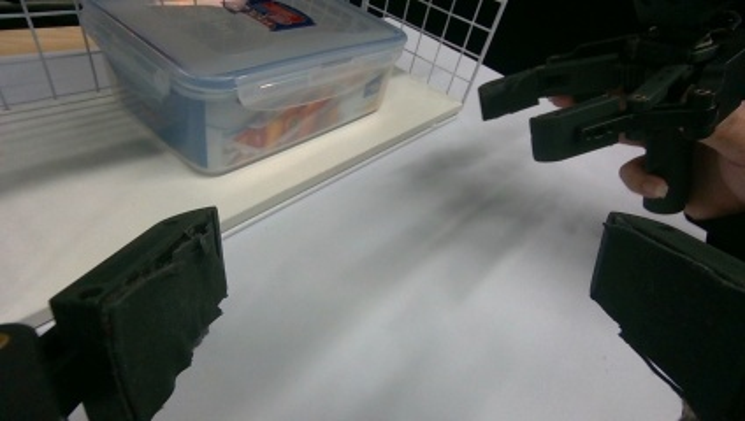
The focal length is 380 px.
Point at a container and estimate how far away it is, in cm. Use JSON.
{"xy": [238, 79], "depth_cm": 20.0}
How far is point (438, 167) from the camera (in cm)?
32.9
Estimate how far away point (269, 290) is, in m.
0.20
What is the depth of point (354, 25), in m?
0.28
